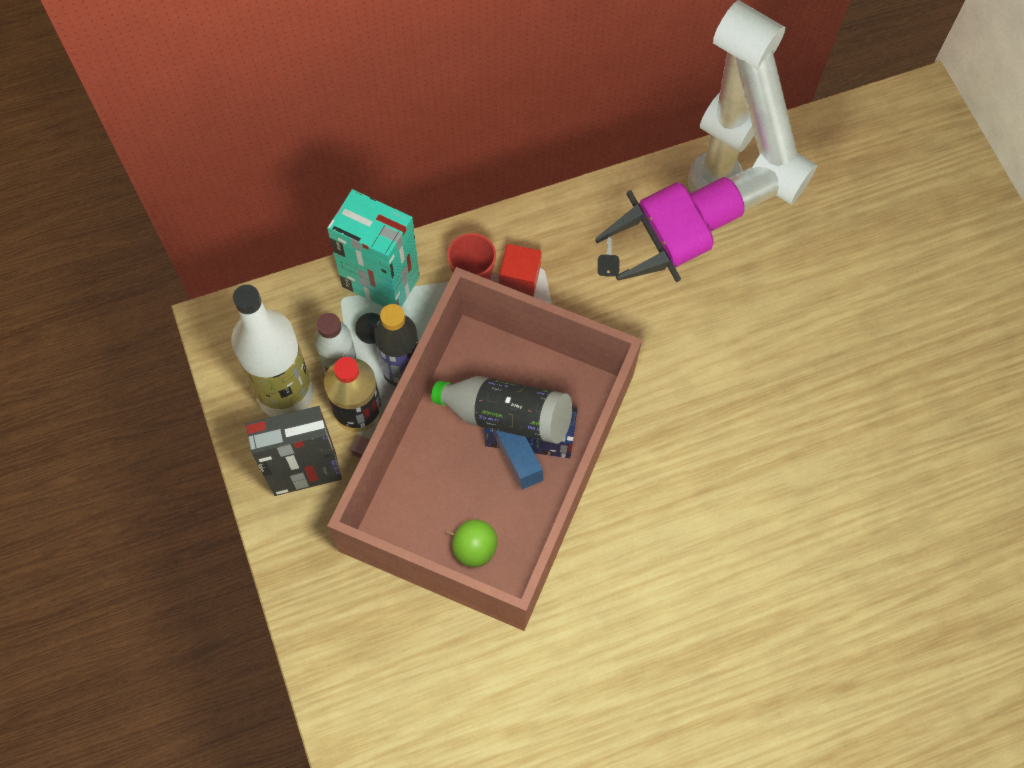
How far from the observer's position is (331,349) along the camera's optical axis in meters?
1.70

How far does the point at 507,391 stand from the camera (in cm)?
162.0

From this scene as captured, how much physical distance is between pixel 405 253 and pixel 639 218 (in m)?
0.32

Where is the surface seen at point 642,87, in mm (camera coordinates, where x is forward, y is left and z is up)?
(2264, -223, 507)

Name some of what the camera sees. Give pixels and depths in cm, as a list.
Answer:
- cube (520, 269): 180.4 cm
- box (374, 250): 167.7 cm

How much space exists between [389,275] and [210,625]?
953 mm

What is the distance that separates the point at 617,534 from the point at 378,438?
1.108ft

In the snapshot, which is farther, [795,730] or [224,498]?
[224,498]

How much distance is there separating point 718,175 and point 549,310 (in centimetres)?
34.3

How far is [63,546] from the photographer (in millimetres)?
2433

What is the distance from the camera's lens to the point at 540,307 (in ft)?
5.59

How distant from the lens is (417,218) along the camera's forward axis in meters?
2.39

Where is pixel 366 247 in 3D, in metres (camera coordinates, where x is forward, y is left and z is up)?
(1.681, 0.185, 0.173)

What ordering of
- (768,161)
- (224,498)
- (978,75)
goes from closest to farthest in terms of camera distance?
(768,161) < (978,75) < (224,498)

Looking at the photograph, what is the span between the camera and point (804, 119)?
6.416 ft

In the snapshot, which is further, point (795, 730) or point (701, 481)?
point (701, 481)

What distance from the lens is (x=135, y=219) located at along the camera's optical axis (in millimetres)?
2689

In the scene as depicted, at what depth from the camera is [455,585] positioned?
1.59m
